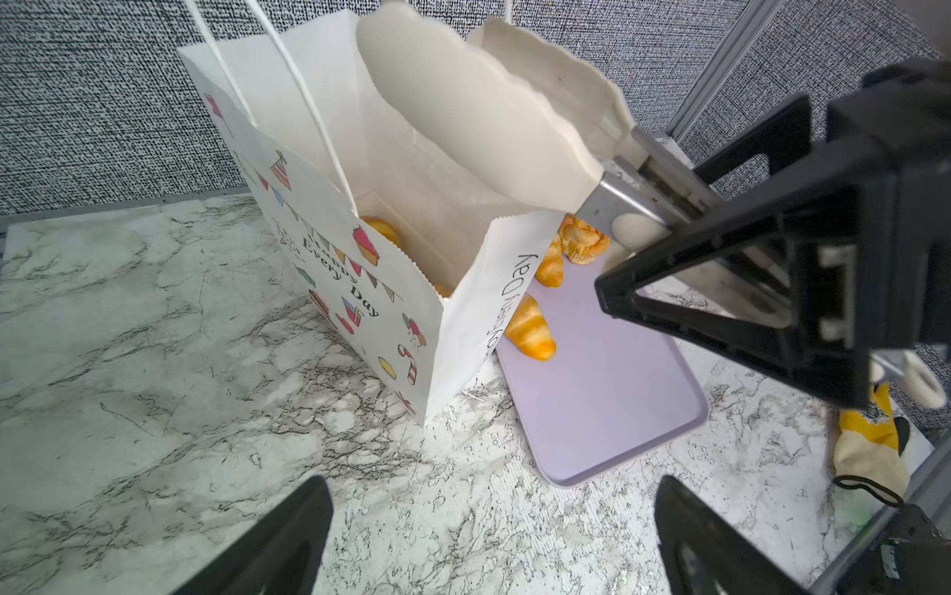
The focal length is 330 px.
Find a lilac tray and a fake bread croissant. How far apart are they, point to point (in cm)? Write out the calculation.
Lilac tray: pixel (615, 397), depth ≈ 44.3 cm
Fake bread croissant: pixel (530, 333), depth ≈ 42.5 cm
Difference across the image ≈ 14.1 cm
Depth difference = 44.3 - 42.5 = 1.8 cm
Distance = √(difference across the image² + depth difference²) = √(14.1² + 1.8²) = 14.2 cm
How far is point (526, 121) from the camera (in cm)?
10.3
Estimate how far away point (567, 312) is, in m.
0.49
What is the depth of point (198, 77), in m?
0.19
